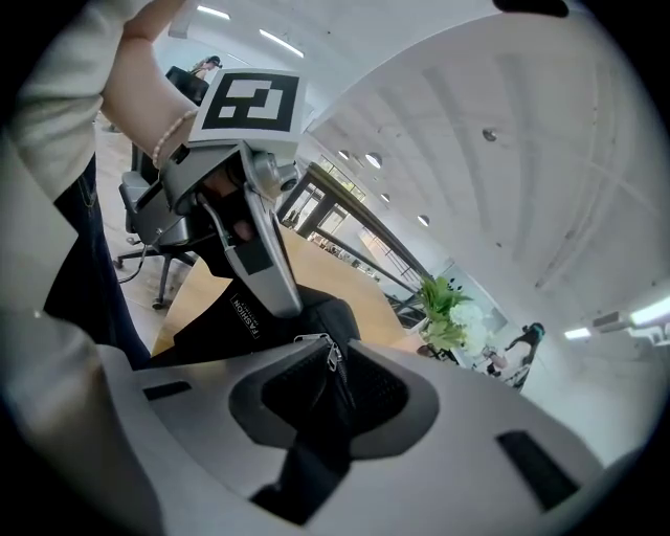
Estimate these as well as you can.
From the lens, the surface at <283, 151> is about 3in away.
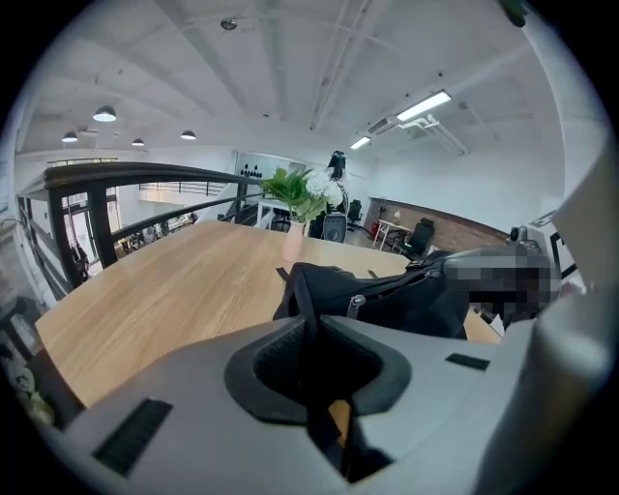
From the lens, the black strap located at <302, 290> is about 5in away.
